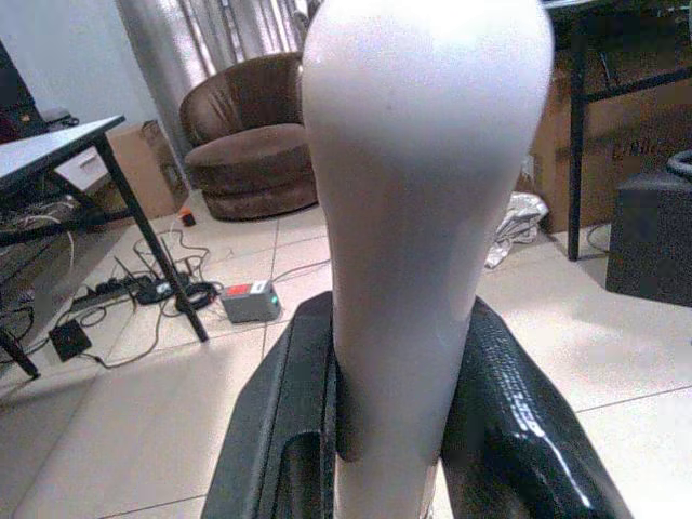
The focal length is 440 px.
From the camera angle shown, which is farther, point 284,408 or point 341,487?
point 341,487

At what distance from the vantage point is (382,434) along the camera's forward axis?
0.069 m

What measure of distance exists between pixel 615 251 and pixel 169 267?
43.18 inches

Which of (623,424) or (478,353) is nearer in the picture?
(478,353)

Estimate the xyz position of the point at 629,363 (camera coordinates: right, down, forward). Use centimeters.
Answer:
(58.0, 21.5, 89.8)

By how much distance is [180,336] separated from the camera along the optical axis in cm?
131.3

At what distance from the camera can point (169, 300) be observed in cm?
151.0

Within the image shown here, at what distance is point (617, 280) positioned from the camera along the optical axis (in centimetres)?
105.4

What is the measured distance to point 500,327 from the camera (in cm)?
8.3

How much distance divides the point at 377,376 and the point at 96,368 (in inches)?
56.48

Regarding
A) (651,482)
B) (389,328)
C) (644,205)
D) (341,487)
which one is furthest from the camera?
(644,205)

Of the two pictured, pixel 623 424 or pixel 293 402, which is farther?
pixel 623 424

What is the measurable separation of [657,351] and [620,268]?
0.215 m

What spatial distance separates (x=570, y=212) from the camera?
1170 millimetres

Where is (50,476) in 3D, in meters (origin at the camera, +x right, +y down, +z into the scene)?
(-0.652, 0.475, 0.959)

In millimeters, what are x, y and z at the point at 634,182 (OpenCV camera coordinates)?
(621, -168, 946)

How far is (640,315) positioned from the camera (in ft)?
3.276

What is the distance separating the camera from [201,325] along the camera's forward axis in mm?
1251

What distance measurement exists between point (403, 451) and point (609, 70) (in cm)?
122.8

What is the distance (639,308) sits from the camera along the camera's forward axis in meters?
1.015

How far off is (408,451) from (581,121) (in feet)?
3.852

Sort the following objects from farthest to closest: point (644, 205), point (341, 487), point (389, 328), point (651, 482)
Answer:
point (644, 205)
point (651, 482)
point (341, 487)
point (389, 328)
